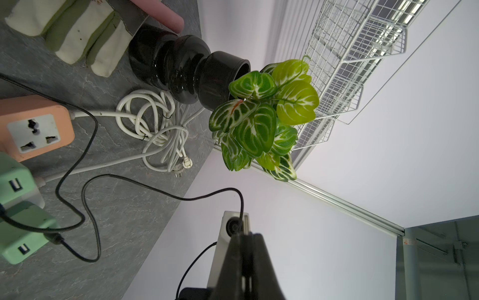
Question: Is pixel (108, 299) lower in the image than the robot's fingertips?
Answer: yes

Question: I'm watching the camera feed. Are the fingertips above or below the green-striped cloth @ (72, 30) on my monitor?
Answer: below

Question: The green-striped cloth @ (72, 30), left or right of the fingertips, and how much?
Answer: 18.8 cm to the left

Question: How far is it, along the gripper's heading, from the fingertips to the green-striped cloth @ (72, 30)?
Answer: 15.9 cm

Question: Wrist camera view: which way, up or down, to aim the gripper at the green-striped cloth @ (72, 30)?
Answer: up

